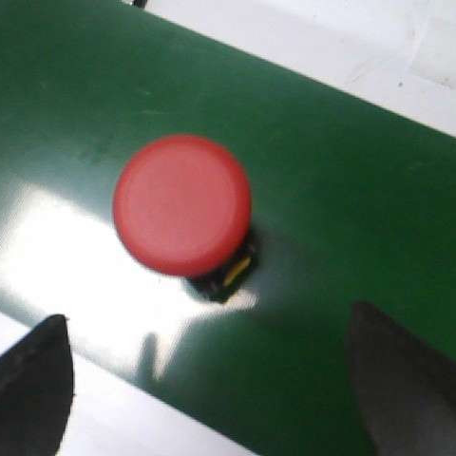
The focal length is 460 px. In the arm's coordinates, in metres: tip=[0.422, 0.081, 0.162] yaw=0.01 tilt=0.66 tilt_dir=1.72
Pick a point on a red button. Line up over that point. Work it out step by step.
Red button: pixel (182, 195)
Going straight down, the gripper lands at: (231, 348)
Offset right in the image ≈ -0.006 m
Offset up in the image ≈ 0.038 m
Image right, in the arm's axes = (cos(yaw), sin(yaw)) = (cos(0.01), sin(0.01)) = (1.000, 0.010)
Image up, in the arm's axes = (-sin(yaw), cos(yaw)) = (-0.010, 1.000)
Move = offset right · image right + offset up · image up = -0.006 · (1.000, 0.010) + 0.038 · (-0.010, 1.000) = (-0.006, 0.038) m
New position = tip + move = (0.422, 0.081) + (-0.006, 0.038) = (0.416, 0.119) m
Length of the move = √((-0.006)² + 0.038²) = 0.038 m
Lined up to begin with (within 0.02 m)? 0.038 ≥ 0.02, so no
